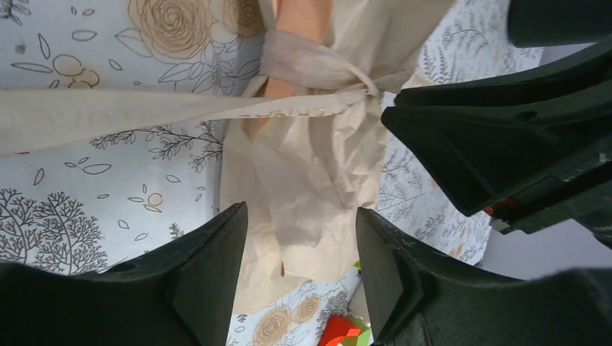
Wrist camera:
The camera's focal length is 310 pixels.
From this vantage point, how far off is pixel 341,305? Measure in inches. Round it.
It's about 13 inches away.
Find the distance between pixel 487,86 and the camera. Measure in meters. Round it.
Depth: 0.17 meters.
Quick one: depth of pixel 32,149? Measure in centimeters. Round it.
Looks like 13 centimeters.
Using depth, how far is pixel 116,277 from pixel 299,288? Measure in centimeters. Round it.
Estimated: 23 centimeters.
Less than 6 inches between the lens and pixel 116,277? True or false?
True.
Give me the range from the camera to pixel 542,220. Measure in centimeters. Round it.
Looks like 15 centimeters.
